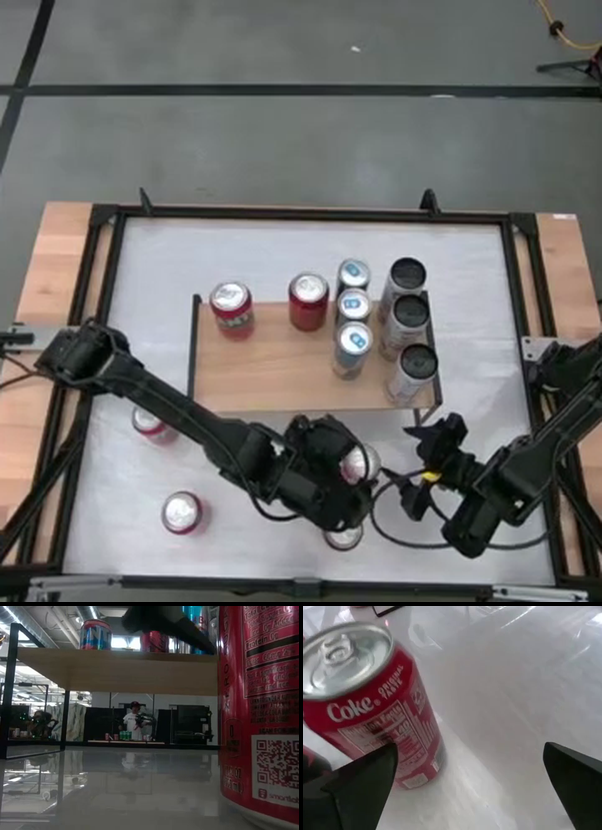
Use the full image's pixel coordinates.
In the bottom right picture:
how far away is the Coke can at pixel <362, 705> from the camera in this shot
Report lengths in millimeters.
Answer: Around 90mm.
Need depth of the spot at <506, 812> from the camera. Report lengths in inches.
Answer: Around 6.1in.
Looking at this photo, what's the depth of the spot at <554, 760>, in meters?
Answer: Around 0.098m.
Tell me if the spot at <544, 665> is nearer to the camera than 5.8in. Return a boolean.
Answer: False
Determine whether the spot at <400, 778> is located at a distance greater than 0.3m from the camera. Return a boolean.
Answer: False
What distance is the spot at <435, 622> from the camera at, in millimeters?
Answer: Around 318mm.
